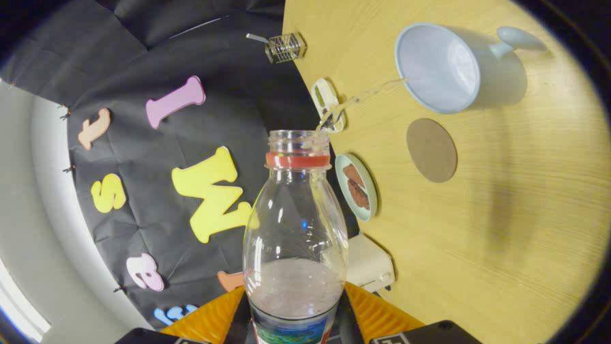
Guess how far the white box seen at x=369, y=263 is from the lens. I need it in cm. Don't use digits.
Forty-eight centimetres.
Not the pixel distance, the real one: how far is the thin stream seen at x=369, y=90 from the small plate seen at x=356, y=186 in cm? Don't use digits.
Twenty-eight centimetres.
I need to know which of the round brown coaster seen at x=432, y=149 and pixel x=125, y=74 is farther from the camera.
Pixel x=125, y=74.
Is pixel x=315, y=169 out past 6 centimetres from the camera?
Yes.
